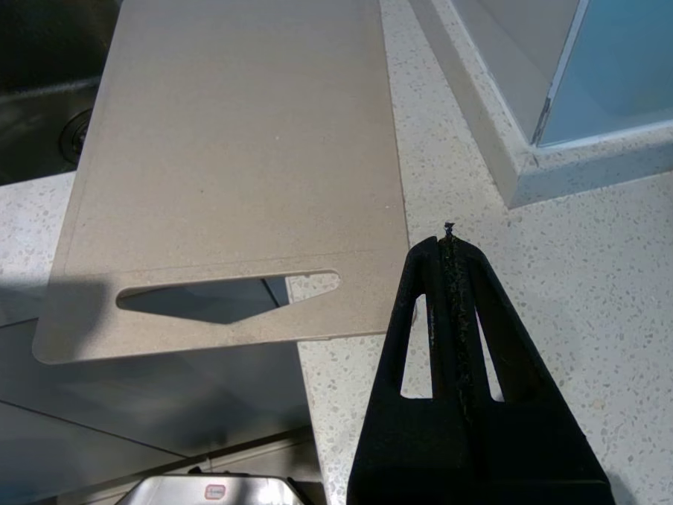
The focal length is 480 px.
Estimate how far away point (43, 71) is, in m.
0.679
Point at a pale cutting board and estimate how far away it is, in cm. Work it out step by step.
Location: (236, 187)
Edge pixels: (75, 181), (400, 181)
Size in the image = 400 − 75 = 325 px
Real size ≈ 24.7 cm
Distance = focal length × real size / size in the image = 480 × 24.7 / 325 = 36.5 cm
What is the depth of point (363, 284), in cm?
32.3
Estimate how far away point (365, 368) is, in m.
0.300
